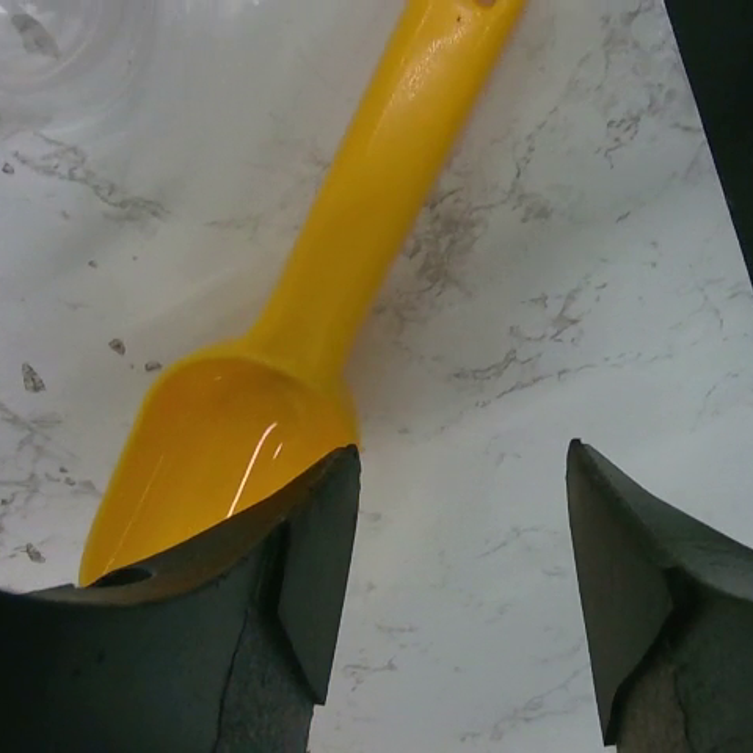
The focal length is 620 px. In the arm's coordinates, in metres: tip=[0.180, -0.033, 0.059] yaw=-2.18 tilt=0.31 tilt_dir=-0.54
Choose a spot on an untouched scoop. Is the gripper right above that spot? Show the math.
Untouched scoop: at (251, 408)
Spot straight below the gripper: (467, 345)
Gap right in the picture ≈ -0.063 m
Gap up in the picture ≈ -0.007 m
Picture right, in the arm's axes = (cos(yaw), sin(yaw)) = (cos(-2.18), sin(-2.18)) = (-0.572, -0.820)
Picture up, in the arm's axes = (-sin(yaw), cos(yaw)) = (0.820, -0.572)
Move = gap right × picture right + gap up × picture up = -0.063 × (-0.572, -0.820) + (-0.007) × (0.820, -0.572) = (0.030, 0.056) m
New position = tip + move = (0.180, -0.033) + (0.030, 0.056) = (0.210, 0.023) m
Distance to move = √(0.030² + 0.056²) = 0.064 m
Lined up (within 0.02 m)? 0.064 ≥ 0.02, so no
